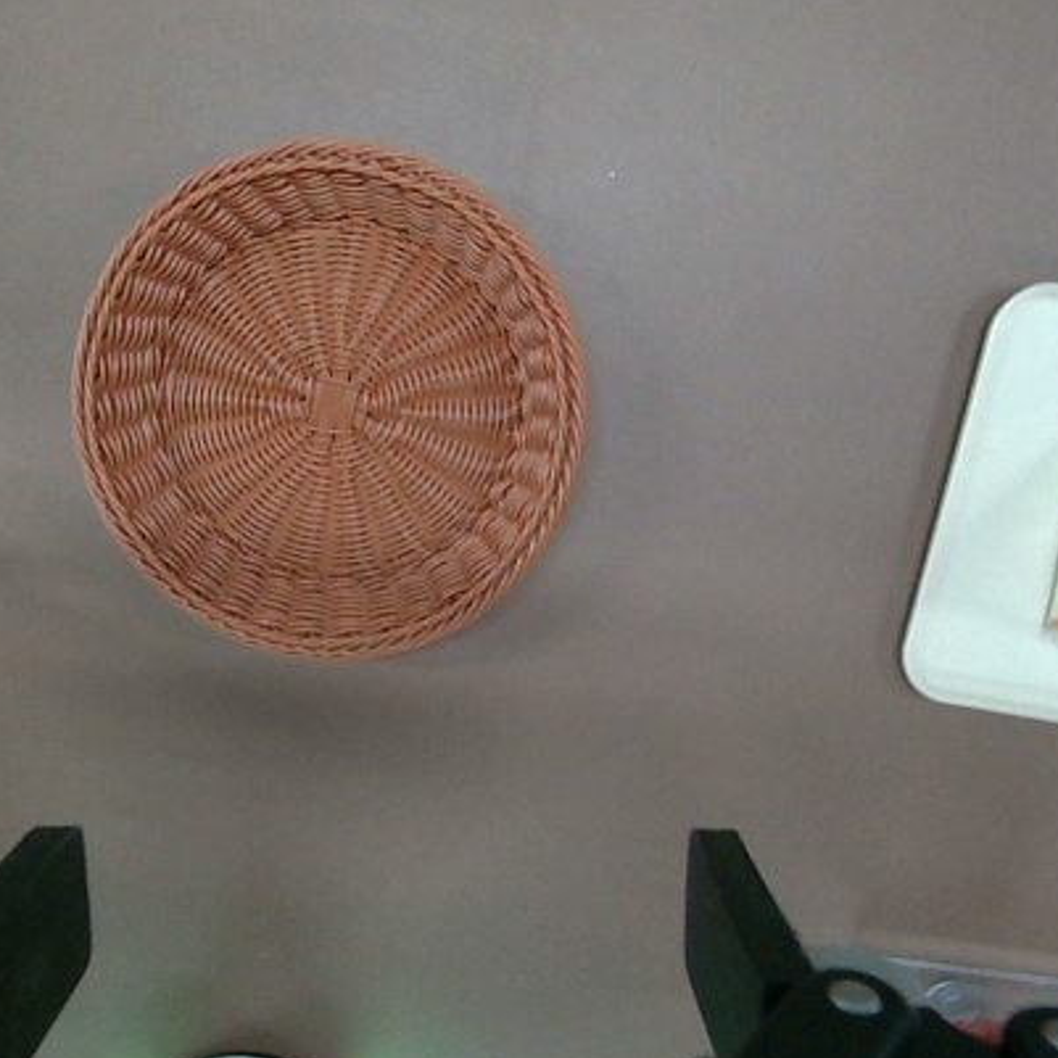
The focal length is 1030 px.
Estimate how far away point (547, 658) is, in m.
0.662
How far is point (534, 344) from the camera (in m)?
0.593
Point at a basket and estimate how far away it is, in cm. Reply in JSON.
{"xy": [333, 397], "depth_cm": 62.2}
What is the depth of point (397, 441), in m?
0.625
